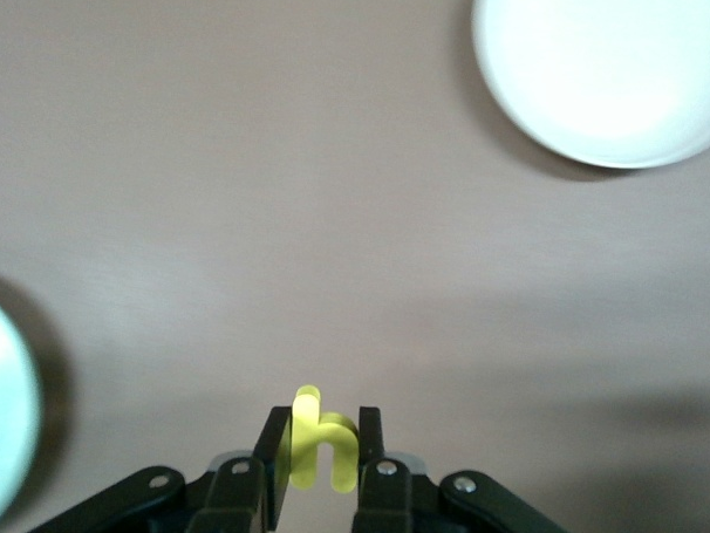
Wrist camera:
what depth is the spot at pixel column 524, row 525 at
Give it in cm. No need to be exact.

9 cm.

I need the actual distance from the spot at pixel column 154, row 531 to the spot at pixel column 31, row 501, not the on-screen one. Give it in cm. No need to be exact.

29 cm.

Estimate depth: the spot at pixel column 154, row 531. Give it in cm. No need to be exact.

10 cm.

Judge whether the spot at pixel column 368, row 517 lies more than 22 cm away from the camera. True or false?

False.

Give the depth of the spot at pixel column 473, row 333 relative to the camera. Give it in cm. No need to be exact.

32 cm.

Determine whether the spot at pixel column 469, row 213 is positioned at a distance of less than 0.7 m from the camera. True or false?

True.

